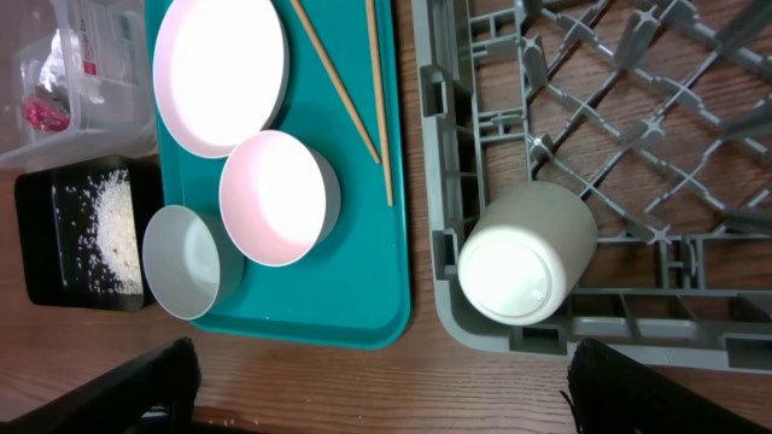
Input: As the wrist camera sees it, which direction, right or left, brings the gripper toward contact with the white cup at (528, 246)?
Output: right
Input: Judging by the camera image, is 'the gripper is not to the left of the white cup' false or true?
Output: false
